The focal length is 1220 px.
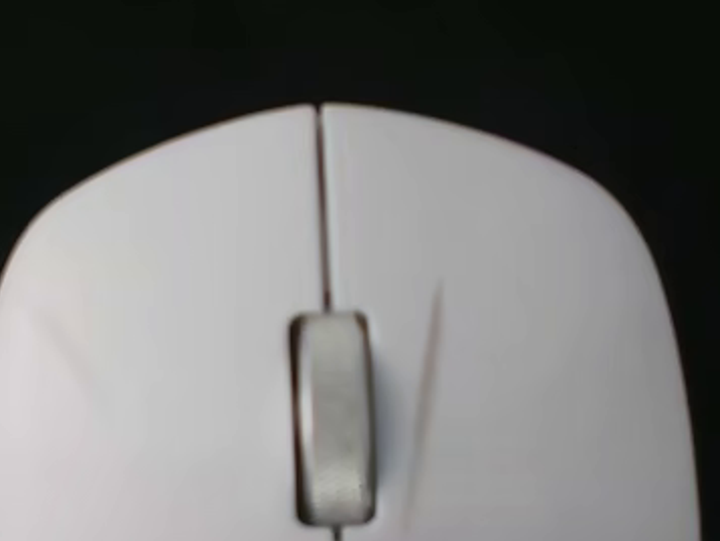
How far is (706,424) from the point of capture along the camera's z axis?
0.220 metres

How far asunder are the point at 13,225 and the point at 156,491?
12.1 centimetres

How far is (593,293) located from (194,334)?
0.031 m

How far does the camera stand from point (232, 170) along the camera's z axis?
3.76 inches

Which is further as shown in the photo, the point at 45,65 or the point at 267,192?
the point at 45,65

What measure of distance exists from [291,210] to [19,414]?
0.085ft

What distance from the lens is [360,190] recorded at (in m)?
0.095

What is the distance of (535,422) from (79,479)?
0.034 meters

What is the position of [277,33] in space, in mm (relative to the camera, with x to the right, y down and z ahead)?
(-13, -36, 186)

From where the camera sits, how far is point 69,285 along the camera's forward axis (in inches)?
3.74

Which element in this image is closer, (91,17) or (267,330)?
(267,330)

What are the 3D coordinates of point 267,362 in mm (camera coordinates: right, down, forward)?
(-7, 7, 90)

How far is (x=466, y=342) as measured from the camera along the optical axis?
9.1 centimetres

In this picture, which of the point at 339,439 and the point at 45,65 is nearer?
the point at 339,439

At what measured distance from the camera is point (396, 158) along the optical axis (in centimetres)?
9.6

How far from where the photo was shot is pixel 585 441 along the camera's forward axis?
3.58 inches

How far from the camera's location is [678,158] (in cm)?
19.9

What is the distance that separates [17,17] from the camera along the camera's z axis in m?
0.186

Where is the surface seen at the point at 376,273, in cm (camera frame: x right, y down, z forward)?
(0.1, 0.0, 9.2)

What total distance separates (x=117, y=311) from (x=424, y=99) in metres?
0.106
